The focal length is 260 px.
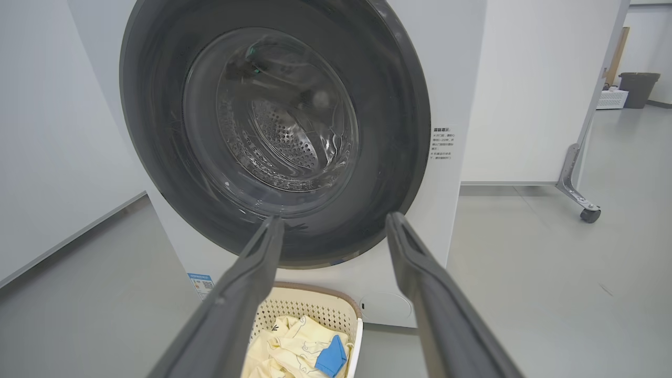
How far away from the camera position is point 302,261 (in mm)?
480

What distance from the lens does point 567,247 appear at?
78.8cm

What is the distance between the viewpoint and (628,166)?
3.921 ft

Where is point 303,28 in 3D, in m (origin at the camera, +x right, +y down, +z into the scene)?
(-0.039, -0.200, 0.326)

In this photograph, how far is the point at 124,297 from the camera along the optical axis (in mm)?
753

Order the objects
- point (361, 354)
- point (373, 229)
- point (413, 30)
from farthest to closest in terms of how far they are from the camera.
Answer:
point (361, 354) → point (373, 229) → point (413, 30)

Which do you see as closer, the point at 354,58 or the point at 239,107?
the point at 354,58

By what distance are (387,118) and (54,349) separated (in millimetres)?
957

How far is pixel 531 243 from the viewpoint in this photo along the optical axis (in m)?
0.819

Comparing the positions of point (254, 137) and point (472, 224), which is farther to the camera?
point (472, 224)

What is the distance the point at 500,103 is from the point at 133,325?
4.300 ft

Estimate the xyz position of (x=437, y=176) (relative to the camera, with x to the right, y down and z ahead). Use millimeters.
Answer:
(155, -16, 392)

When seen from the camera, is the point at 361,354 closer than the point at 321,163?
No

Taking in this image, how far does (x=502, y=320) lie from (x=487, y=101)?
705 mm

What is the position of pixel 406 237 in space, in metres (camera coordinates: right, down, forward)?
(0.026, 0.018, 0.096)

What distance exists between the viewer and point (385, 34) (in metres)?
0.293

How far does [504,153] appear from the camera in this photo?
0.986 metres

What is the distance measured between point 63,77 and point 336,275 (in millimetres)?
1204

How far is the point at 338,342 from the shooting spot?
0.512 meters

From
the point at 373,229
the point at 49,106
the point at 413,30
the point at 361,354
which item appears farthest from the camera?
the point at 49,106

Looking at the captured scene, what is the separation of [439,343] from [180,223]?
0.600 m

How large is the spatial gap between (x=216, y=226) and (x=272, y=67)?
306 millimetres

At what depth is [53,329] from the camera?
662mm
